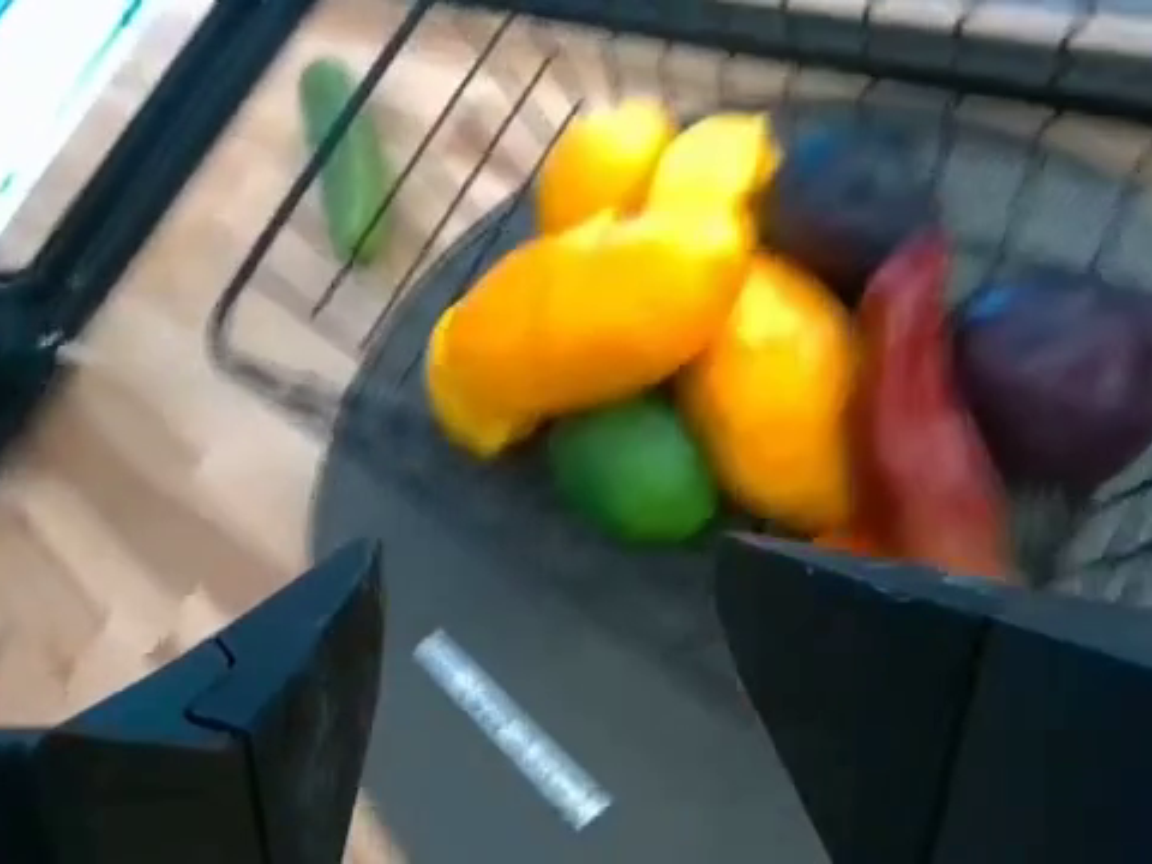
The answer for where the red chili is vertically in the image relative to the cucumber is down.
In order to be centred horizontally, the cucumber would have to be shifted to the right.
For it to be horizontally centred in the picture, the red chili would have to travel to the left.
